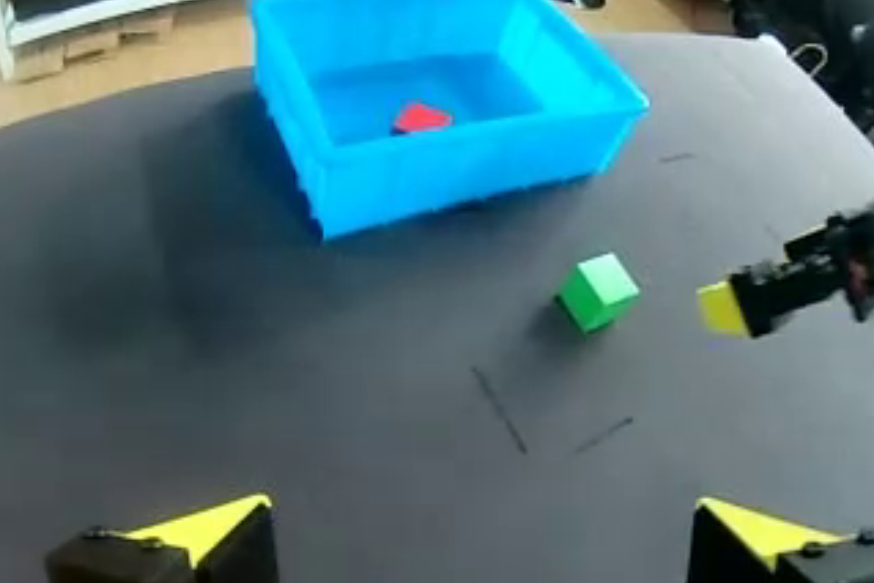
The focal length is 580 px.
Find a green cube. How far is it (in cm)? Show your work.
Pixel: (598, 291)
Edge pixels: (570, 311), (625, 270)
Size in the image = sqrt((625 - 570)**2 + (311 - 270)**2) = 69 px
Physical size ~ 4.0 cm
Depth = focal length * physical size / size in the image = 580 * 4.0 / 69 = 33.6 cm
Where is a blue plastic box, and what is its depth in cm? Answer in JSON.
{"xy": [483, 50], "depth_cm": 45.9}
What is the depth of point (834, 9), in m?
1.385
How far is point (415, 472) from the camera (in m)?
0.260
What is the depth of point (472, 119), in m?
0.409
